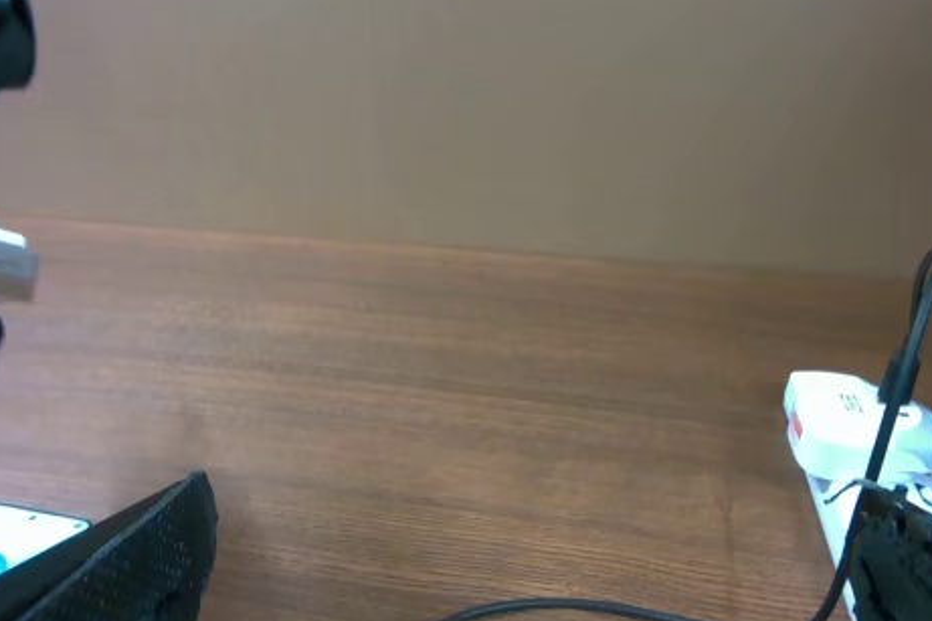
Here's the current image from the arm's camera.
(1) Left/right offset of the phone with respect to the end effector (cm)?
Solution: left by 25.5
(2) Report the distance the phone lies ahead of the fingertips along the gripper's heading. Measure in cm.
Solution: 15.8
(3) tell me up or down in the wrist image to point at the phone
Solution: down
